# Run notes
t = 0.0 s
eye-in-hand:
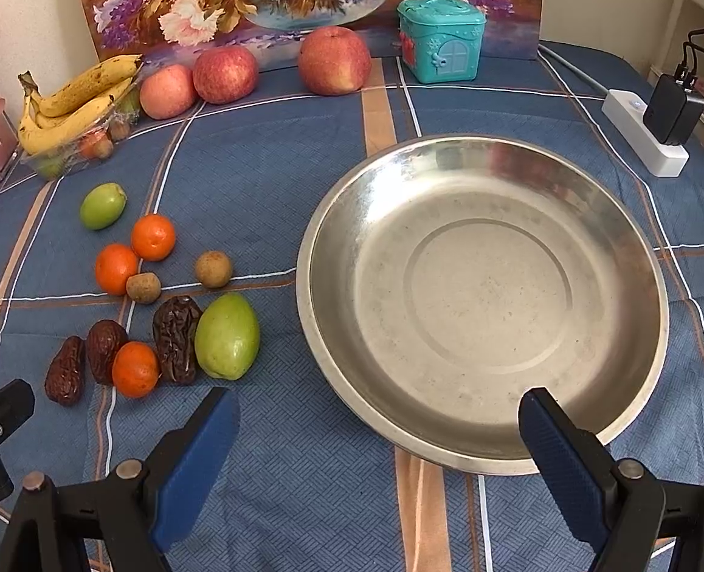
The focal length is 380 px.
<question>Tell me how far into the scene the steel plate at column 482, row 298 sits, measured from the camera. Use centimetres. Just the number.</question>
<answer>22.8</answer>
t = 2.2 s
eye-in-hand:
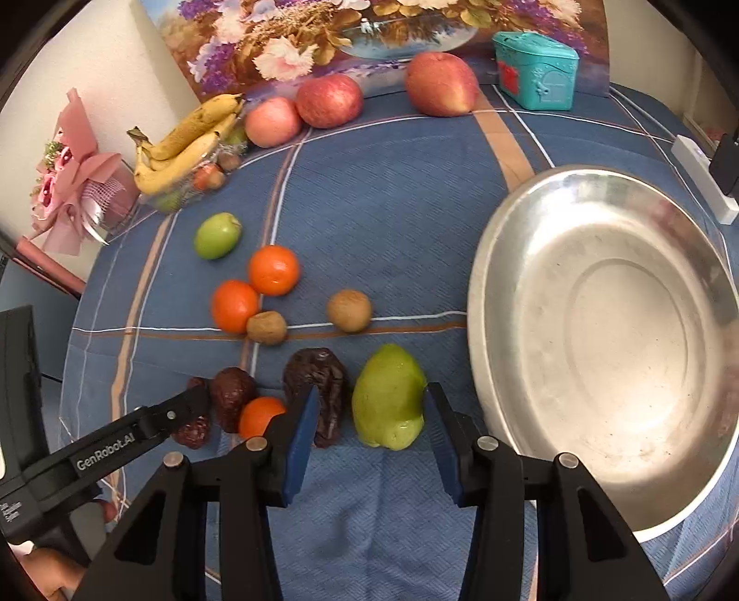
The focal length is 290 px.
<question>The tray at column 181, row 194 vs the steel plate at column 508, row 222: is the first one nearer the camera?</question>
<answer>no</answer>
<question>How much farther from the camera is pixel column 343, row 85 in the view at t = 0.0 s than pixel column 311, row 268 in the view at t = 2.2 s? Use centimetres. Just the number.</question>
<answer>13.2</answer>
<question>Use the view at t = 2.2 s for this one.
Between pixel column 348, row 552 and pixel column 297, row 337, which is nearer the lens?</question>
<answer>pixel column 348, row 552</answer>
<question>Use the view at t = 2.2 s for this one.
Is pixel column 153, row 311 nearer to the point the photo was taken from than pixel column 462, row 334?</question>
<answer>no</answer>
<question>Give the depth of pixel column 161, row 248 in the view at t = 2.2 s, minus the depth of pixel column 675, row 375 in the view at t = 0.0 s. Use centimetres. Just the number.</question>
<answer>13.0</answer>
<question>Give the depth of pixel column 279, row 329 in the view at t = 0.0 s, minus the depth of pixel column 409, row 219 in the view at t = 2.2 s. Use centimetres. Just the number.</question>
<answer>3.9</answer>
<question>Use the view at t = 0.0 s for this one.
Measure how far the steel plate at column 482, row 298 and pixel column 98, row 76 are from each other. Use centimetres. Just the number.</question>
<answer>47.2</answer>
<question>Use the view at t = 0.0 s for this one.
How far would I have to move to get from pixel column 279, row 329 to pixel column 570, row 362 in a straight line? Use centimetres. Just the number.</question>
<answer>18.4</answer>
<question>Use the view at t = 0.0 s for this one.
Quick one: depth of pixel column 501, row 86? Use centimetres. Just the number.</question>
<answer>34.8</answer>
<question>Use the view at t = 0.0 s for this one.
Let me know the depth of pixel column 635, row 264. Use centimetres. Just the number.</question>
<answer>20.0</answer>
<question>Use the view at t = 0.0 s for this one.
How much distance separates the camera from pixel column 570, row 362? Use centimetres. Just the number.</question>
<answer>19.8</answer>
